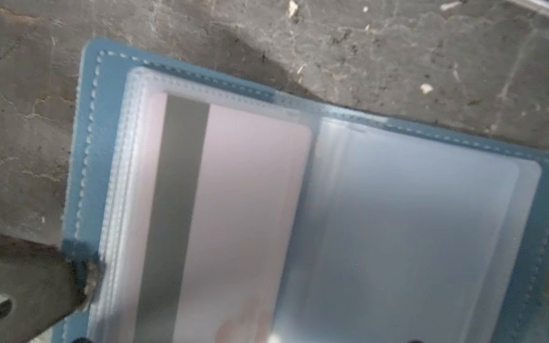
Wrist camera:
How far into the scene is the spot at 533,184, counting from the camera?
0.104 meters
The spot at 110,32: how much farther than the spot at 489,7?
0.022 meters
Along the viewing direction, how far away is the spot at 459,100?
0.113 meters
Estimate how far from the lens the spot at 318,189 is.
0.113 meters
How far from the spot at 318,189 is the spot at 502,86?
0.068 meters
